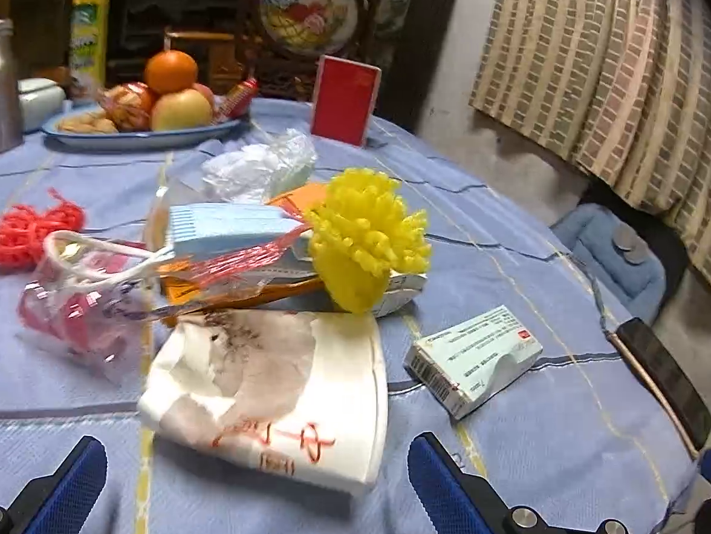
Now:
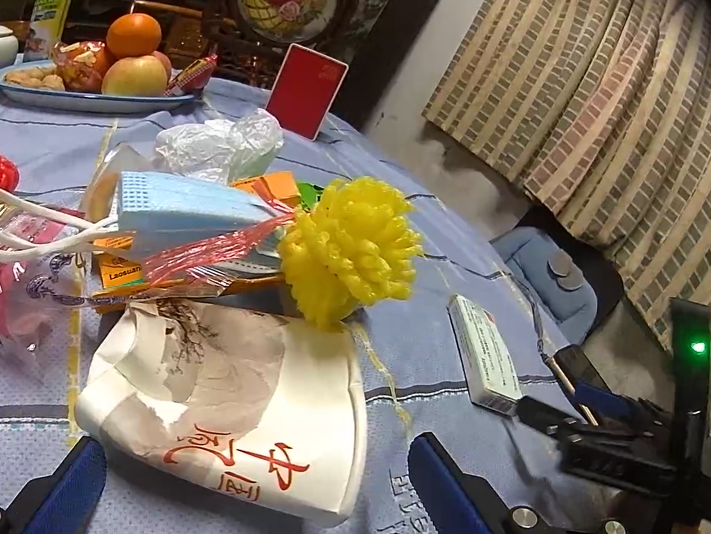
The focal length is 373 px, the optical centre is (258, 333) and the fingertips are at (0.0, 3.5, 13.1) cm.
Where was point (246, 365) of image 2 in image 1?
[283, 359]
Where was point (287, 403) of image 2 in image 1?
[319, 388]
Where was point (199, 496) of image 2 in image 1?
[247, 476]
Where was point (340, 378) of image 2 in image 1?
[365, 361]
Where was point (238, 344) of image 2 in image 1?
[275, 341]
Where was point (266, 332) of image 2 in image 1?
[299, 328]
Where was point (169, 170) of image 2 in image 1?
[217, 197]
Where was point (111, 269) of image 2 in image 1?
[177, 288]
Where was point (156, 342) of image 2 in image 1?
[203, 348]
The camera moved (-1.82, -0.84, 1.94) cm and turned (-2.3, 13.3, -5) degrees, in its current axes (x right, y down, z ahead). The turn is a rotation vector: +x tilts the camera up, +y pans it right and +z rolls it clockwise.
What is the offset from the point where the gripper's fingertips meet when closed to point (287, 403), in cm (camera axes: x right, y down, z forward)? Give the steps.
Match in image 1: (319, 388)
Lens distortion: small
With the camera's turn undone = (319, 388) rotated by (2.3, -13.3, 5) degrees = (228, 374)
Disparity in x = 228 − 287 = -59 px
Pixels from centre = 228 − 258 = -30 px
Depth = (focal length × move right − pixels from centre × move ahead) / disparity = (373 × (-1.82) − (-30) × 1.94) / (-59) = (-678.86 − (-58.2)) / (-59) = -620.66 / (-59) = 10.5 cm
Right of the camera = (x − centre x) × depth / focal length = (287 − 258) × 10.5 / 373 = 0.8 cm
Down from the camera = (y − centre y) × depth / focal length = (403 − 333) × 10.5 / 373 = 2.0 cm
Offset = (right, down, depth) − fingertips = (0.8, 2.0, 10.5) − (0.0, 3.5, 13.1) = (0.8, -1.5, -2.6) cm
Between the fingers? no
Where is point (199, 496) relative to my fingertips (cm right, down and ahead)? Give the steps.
Match in image 1: (247, 476)
Lens distortion: too large to triangulate
Depth ≈ 11.7 cm
Right of the camera ≈ -2.0 cm
Down from the camera ≈ 5.5 cm
Offset = (right, down, depth) − fingertips = (-2.0, 5.5, 11.7) − (0.0, 3.5, 13.1) = (-2.0, 2.0, -1.4) cm
Between the fingers? maybe
